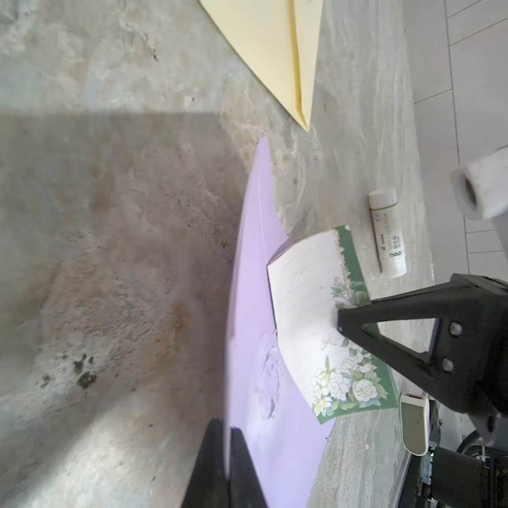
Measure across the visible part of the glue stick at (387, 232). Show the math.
True size ≈ 9.4 cm
Edge pixels: (381, 189), (394, 277)
Apparent size = √((394 − 381)² + (277 − 189)²) = 89 px
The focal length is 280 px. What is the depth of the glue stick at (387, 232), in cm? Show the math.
Distance = focal length × true size ÷ apparent size = 280 × 9.4 ÷ 89 = 29.6 cm
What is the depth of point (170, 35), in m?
0.137
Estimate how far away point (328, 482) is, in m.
0.231
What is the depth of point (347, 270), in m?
0.198
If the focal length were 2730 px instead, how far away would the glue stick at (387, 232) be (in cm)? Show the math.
Distance = focal length × true size ÷ apparent size = 2730 × 9.4 ÷ 89 = 288.3 cm
